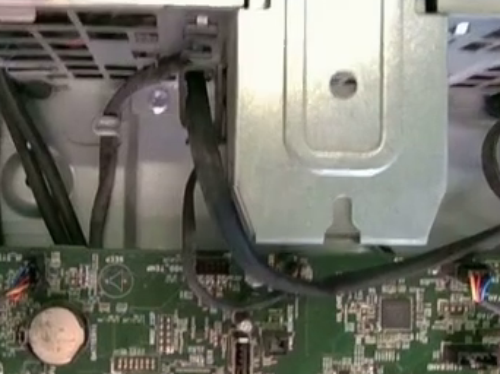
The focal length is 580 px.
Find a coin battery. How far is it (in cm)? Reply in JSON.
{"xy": [56, 336], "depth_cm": 20.4}
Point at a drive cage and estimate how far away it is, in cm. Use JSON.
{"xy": [339, 54], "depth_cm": 13.0}
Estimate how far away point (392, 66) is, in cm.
13.1
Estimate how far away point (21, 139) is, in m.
0.218
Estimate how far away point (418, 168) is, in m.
0.130
